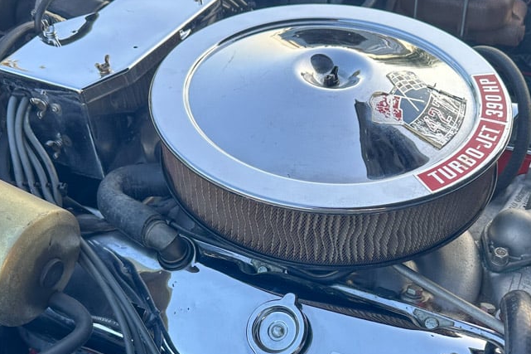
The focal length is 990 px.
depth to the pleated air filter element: 89.1cm
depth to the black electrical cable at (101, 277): 95.7cm
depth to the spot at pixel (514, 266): 98.5cm
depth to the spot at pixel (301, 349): 93.3cm
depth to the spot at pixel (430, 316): 95.0cm
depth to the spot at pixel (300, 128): 89.4cm
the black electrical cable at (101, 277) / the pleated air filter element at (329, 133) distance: 26.3cm
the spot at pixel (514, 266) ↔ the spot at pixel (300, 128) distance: 26.4cm
